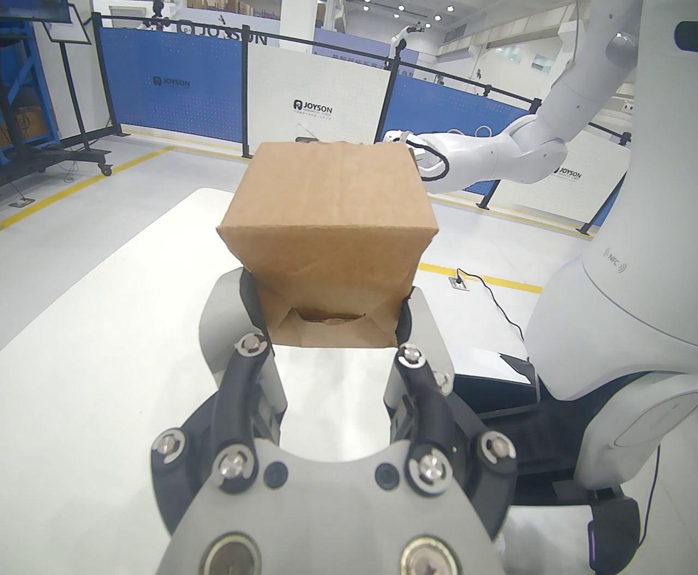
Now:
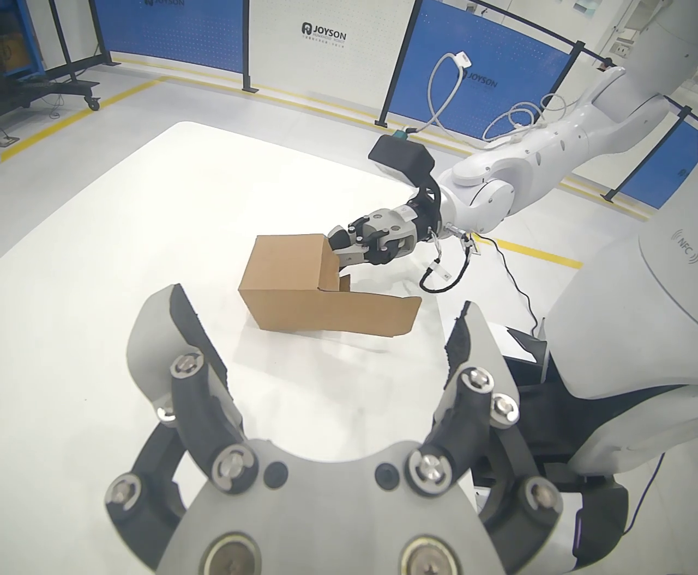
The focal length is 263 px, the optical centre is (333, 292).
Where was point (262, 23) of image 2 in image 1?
[258, 101]
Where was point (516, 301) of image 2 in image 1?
[508, 331]
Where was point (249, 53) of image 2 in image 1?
[248, 125]
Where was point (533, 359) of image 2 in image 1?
[527, 381]
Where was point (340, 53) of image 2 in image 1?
[327, 123]
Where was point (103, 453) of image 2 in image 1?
hidden
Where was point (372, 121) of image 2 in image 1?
hidden
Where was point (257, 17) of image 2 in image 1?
[254, 96]
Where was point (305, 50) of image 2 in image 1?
[297, 123]
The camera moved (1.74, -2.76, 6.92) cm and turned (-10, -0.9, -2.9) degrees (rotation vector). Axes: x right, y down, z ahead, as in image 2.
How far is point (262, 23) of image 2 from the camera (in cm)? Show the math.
Same point in image 1: (258, 101)
Lens distortion: too large to triangulate
Estimated depth ≈ 220.1 cm
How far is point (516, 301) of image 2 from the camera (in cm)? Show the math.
Same point in image 1: (508, 331)
Lens distortion: small
With the camera's turn undone = (508, 331) rotated by (10, 0.9, 2.9) degrees = (511, 294)
Shift in y = 294 - 301 = -7 px, too small to triangulate
Estimated depth ≈ 141.3 cm
